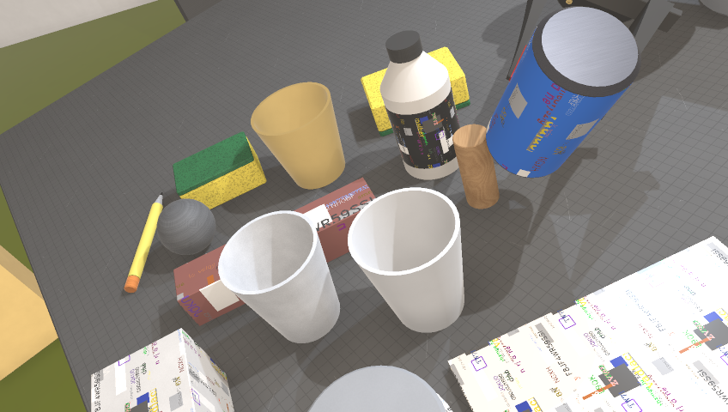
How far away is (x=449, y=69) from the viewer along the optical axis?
58.9 centimetres

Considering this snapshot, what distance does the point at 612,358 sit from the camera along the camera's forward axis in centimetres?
36.0

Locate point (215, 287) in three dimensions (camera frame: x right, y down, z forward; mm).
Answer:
(-128, 71, 475)

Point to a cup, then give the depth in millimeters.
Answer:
(271, 263), 460 millimeters

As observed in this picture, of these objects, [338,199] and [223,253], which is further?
[338,199]

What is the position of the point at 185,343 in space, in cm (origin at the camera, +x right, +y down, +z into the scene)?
(-12.8, 9.9, 39.4)

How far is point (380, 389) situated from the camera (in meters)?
0.25

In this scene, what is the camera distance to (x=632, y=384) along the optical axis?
1.132 feet

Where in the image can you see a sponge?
[219, 172]

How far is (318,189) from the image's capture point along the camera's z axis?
0.58 meters

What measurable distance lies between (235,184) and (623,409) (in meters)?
0.42

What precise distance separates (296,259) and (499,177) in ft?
0.67

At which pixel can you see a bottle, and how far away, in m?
(420, 107), 0.479 m

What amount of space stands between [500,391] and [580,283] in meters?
0.11

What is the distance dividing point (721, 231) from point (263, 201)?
1.367 ft

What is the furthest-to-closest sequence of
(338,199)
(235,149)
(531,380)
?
(235,149)
(338,199)
(531,380)

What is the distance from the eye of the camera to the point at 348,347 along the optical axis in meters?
0.43

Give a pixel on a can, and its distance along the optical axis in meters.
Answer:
[561, 89], 0.324 meters

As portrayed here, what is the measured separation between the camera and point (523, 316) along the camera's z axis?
0.41 m

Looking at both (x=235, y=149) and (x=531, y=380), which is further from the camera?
(x=235, y=149)

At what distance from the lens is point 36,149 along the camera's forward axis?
840 millimetres
